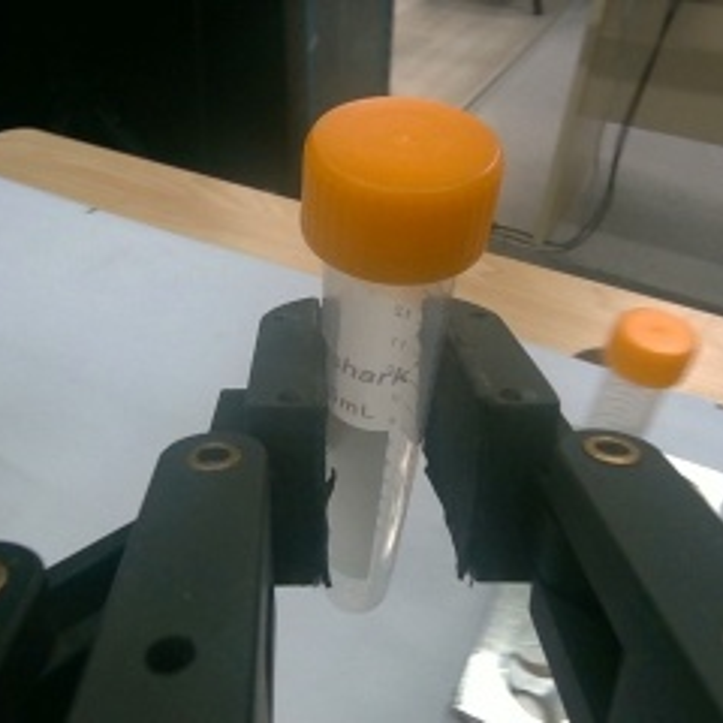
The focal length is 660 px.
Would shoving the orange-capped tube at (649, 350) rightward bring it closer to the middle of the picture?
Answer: No
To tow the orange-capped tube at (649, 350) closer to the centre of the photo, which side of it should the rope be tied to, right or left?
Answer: Left
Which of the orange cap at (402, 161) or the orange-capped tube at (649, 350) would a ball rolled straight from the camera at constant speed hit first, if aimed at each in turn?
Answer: The orange cap
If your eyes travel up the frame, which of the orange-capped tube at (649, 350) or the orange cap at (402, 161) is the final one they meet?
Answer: The orange cap
